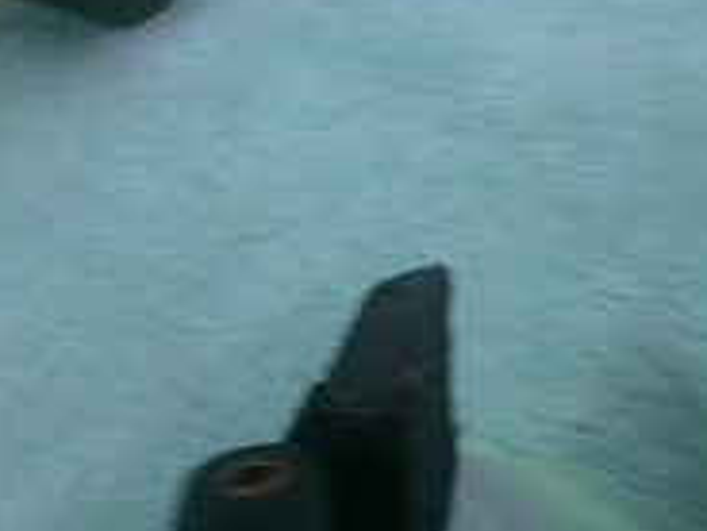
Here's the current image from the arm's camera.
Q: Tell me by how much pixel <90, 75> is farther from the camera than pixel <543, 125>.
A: 1.6 in.
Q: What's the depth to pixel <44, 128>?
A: 7.6 in.
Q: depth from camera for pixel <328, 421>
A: 2.9 in.
